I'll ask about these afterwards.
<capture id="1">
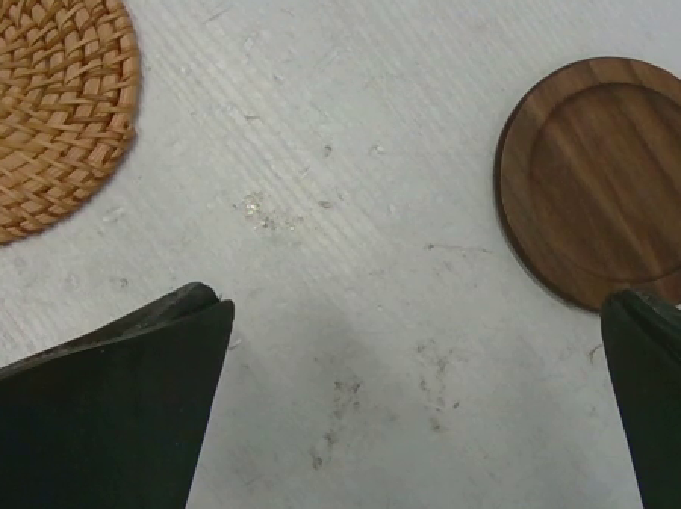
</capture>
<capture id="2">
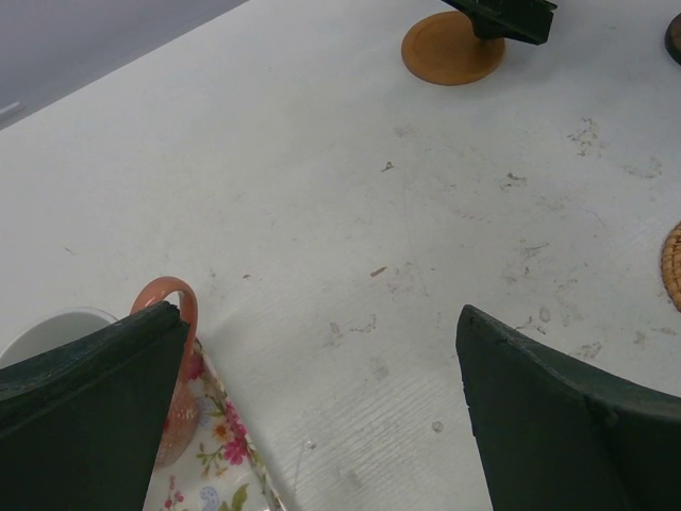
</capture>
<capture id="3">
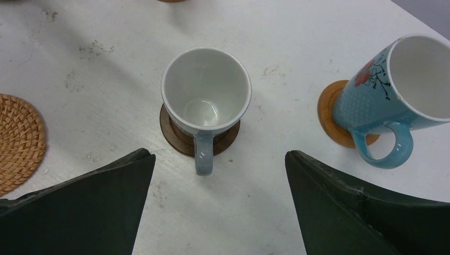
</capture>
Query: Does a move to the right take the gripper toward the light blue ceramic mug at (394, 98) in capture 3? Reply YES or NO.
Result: YES
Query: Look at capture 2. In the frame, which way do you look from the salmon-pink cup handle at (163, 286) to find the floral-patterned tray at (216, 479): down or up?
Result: down
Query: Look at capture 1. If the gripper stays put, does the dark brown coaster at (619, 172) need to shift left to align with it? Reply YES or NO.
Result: YES
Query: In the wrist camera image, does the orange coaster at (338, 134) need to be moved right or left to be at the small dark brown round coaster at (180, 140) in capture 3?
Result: left
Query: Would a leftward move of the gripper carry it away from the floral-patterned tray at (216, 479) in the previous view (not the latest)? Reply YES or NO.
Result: NO
